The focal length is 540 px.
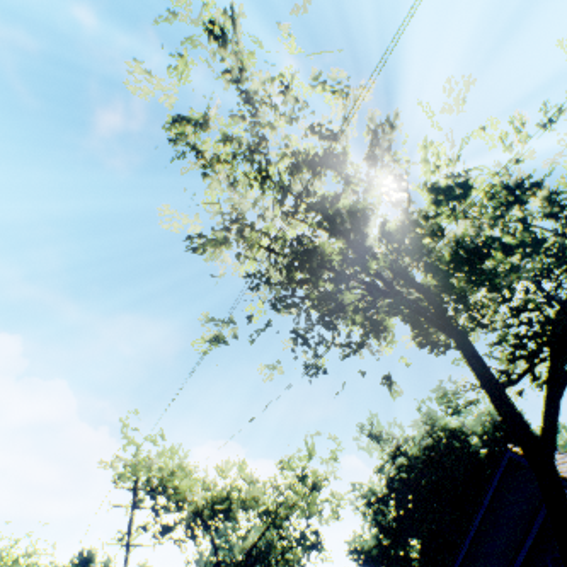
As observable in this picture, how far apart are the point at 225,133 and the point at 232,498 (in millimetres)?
31157

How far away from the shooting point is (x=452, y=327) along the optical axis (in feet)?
44.5

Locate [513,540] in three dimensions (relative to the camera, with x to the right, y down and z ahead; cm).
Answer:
(900, 1010, 2043)

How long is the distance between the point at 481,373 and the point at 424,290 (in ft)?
9.40

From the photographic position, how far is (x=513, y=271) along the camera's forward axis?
1624 centimetres

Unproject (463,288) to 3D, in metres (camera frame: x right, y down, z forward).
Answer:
(5.43, 0.22, 16.18)

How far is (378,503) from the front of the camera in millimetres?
51643

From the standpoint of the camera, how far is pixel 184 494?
3502cm

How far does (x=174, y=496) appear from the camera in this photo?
35.6 m

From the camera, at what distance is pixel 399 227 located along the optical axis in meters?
10.8

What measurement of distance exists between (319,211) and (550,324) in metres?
4.95

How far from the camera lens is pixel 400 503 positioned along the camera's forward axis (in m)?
49.0

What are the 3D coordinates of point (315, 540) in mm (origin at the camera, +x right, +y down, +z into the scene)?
(2037, 15964, 32623)

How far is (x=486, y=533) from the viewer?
21.8 meters

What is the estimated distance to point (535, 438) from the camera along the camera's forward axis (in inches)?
418

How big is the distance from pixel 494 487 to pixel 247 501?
64.6 feet
